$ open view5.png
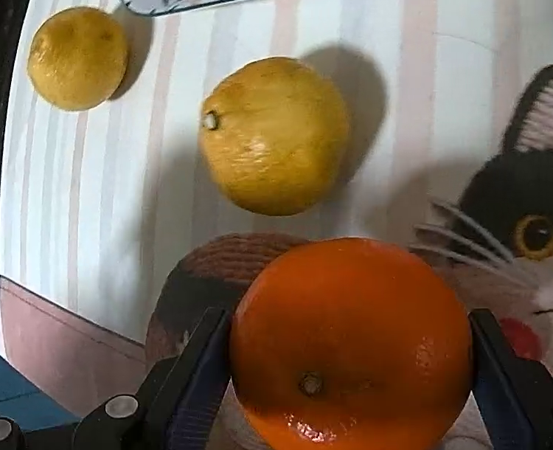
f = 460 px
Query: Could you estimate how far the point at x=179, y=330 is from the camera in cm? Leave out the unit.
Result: 24.1
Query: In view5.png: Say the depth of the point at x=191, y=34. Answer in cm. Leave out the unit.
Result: 23.5
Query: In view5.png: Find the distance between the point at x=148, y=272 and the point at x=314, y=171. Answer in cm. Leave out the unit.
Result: 14.0
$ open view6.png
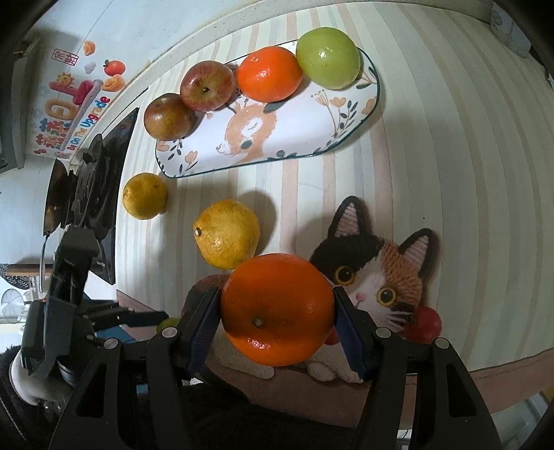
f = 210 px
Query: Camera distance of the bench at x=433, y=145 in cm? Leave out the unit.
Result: 13.5
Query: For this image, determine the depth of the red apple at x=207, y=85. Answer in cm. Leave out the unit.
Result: 17.8
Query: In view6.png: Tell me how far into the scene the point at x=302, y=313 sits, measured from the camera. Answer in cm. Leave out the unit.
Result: 8.8
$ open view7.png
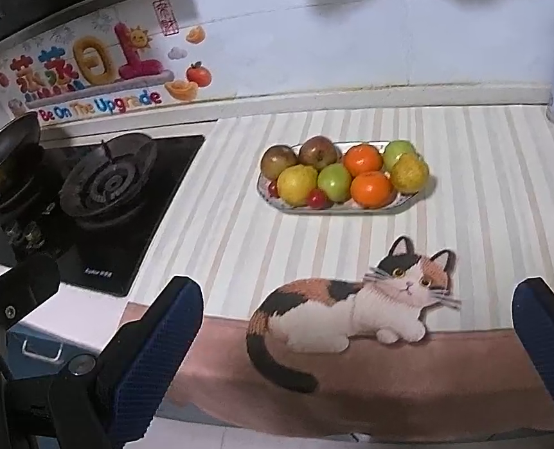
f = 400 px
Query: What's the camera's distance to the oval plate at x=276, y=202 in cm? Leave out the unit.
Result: 64.7
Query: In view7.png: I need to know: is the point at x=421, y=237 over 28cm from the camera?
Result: Yes.
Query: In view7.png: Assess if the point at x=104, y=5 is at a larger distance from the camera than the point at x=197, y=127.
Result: No.
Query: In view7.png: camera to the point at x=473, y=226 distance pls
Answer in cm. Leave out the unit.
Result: 53.5
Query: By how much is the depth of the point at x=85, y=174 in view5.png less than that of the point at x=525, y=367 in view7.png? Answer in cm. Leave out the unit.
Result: 9.7
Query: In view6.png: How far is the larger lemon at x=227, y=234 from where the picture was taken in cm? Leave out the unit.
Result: 15.8
